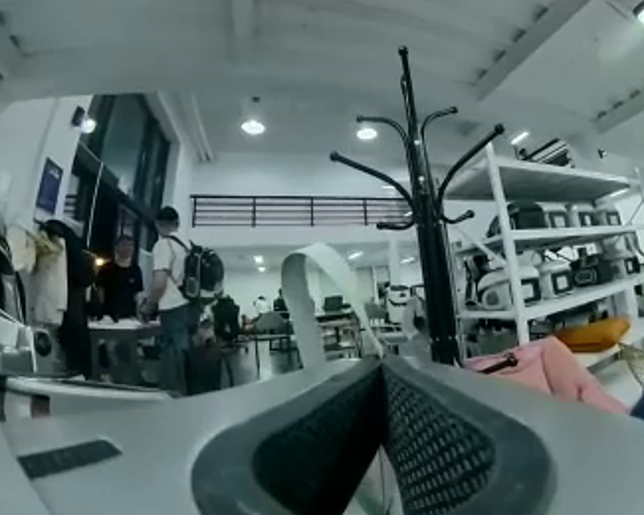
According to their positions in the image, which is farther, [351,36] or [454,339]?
[351,36]

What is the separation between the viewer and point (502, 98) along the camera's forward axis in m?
2.22

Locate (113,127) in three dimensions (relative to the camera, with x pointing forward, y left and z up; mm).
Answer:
(3887, 3167, 1780)

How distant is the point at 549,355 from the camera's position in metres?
1.21

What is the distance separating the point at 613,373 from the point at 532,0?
10.582 ft

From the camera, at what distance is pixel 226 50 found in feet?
5.97

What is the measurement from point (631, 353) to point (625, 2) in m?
2.42

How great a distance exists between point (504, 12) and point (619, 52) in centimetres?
132.3

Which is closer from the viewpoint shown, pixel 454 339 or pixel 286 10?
pixel 454 339

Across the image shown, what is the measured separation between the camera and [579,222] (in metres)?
1.70

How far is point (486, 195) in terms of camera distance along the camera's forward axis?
1.98m

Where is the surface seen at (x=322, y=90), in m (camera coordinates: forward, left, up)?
(1.988, 0.034, 1.216)

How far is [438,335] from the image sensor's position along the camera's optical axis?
0.58m

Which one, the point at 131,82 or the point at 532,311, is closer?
the point at 532,311

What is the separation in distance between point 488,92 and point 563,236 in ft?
4.52

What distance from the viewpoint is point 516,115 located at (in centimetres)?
239.1

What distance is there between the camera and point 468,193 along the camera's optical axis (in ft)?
6.40

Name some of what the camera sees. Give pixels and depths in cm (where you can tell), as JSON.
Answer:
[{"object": "coat stand", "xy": [427, 218], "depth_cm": 59.9}, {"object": "curved white handle", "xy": [320, 298]}]
